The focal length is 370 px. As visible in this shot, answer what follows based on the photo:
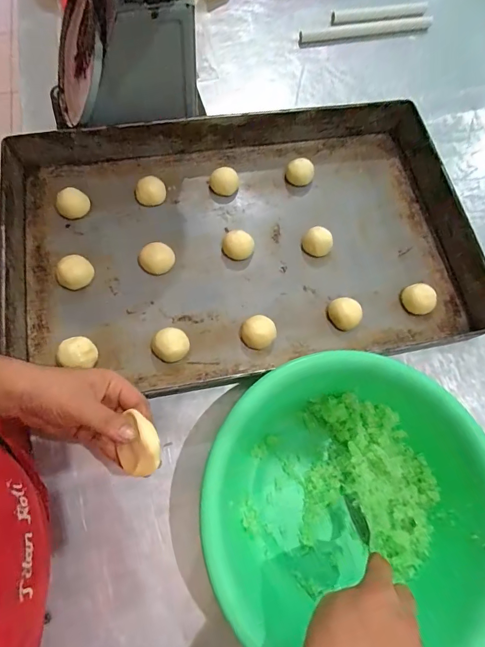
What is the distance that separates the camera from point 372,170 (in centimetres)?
64.6

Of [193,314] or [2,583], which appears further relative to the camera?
[193,314]

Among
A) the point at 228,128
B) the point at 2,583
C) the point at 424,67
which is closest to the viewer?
the point at 2,583

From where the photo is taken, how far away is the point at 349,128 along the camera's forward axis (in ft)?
2.081

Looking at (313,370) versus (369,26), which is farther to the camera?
(369,26)

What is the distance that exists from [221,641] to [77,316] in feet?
1.425

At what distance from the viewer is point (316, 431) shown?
1.628ft

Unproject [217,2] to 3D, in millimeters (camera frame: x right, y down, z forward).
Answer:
(-51, -645, 745)

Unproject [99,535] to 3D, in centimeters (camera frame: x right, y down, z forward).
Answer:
(-17.1, 25.3, 44.6)

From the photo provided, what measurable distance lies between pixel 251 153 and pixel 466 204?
37.8 cm

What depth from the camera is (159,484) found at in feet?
1.543

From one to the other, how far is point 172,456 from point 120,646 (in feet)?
0.661

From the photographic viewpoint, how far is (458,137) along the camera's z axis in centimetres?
67.2

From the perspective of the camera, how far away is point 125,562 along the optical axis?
43.8cm

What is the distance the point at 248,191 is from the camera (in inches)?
24.31

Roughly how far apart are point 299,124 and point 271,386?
0.452 meters

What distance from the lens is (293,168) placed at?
0.609 meters

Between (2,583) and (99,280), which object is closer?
(2,583)

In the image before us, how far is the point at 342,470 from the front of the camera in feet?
1.534

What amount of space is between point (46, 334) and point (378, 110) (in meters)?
0.624

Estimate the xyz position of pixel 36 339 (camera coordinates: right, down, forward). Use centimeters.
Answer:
(-28.3, 2.1, 50.6)

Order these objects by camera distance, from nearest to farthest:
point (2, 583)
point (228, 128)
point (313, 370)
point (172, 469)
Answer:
point (2, 583) < point (313, 370) < point (172, 469) < point (228, 128)

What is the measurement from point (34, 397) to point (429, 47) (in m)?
0.918
